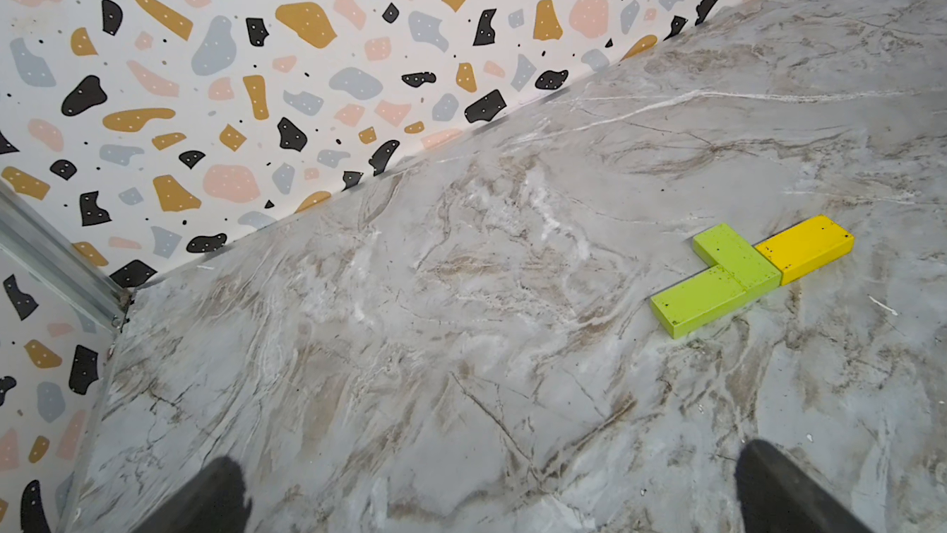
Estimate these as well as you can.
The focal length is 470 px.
Is the fingertip distance to the yellow block shorter than 500 mm? Return a boolean.
Answer:
True
